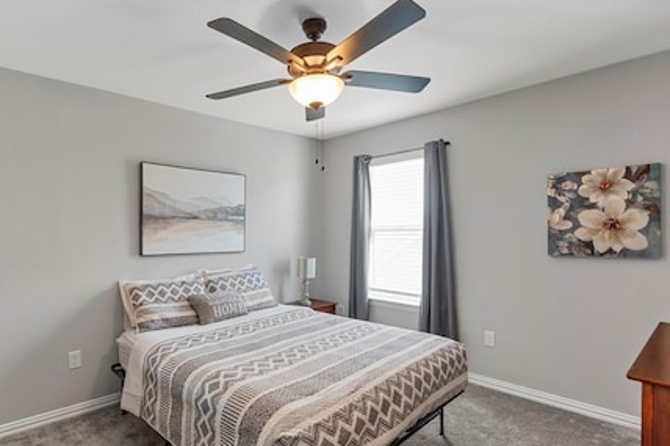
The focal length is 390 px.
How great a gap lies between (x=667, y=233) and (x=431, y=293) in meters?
1.71

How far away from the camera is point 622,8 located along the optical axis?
2.24 meters

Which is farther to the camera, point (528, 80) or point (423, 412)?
point (528, 80)

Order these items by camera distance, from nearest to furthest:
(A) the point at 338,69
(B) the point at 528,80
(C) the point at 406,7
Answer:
(C) the point at 406,7
(A) the point at 338,69
(B) the point at 528,80

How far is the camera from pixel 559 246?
126 inches

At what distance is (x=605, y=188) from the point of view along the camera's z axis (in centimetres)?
303

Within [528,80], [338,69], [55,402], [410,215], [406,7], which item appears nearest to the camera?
[406,7]

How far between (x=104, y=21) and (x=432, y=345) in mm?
2709

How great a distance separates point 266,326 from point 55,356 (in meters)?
1.57

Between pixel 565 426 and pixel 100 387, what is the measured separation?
3.43m

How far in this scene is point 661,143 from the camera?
9.38ft

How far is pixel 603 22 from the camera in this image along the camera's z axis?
2377mm

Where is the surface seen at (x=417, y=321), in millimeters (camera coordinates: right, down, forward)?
(797, 1003, 4109)

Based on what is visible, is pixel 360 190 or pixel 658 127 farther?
pixel 360 190

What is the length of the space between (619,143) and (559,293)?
1163mm

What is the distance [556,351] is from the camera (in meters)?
3.25

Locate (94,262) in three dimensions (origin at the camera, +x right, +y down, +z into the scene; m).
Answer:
(-1.92, 0.31, 2.92)

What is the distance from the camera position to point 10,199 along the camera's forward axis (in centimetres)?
252

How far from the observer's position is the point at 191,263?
11.7ft

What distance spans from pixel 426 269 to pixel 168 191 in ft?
8.22

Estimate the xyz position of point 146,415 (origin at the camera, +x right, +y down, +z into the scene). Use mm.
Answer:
(-1155, 1167, 2270)

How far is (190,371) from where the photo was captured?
2053 millimetres

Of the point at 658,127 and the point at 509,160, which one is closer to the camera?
the point at 658,127
